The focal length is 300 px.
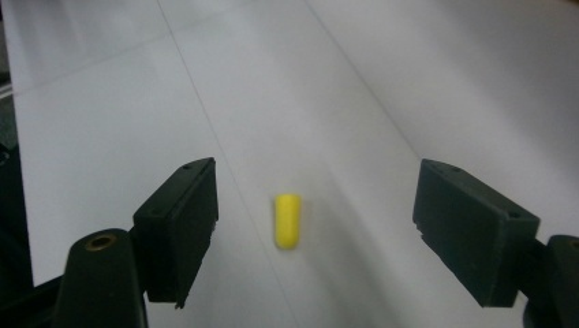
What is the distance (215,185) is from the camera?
9.8cm

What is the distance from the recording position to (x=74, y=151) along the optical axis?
6.73 inches

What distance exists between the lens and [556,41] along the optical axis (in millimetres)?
178

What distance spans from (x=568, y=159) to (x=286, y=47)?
167 mm

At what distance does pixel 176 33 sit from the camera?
0.657 feet

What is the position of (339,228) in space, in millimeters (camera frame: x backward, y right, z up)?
(-146, 25, -32)

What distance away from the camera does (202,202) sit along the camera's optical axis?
0.283ft

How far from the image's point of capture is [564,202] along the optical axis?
14.3 cm

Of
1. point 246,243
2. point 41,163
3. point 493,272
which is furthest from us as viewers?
point 41,163

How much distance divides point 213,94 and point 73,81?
0.311 feet

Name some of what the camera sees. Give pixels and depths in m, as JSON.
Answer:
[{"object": "small yellow foam cylinder", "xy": [287, 220], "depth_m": 0.137}]

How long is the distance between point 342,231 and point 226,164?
0.071 meters

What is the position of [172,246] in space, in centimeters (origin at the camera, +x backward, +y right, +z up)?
(-6.6, -2.6, -1.9)

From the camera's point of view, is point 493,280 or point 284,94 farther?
point 284,94

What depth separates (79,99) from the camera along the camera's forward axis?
0.605 ft

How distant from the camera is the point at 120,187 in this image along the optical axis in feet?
0.527

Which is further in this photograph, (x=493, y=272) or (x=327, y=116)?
(x=327, y=116)

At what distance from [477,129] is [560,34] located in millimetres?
89
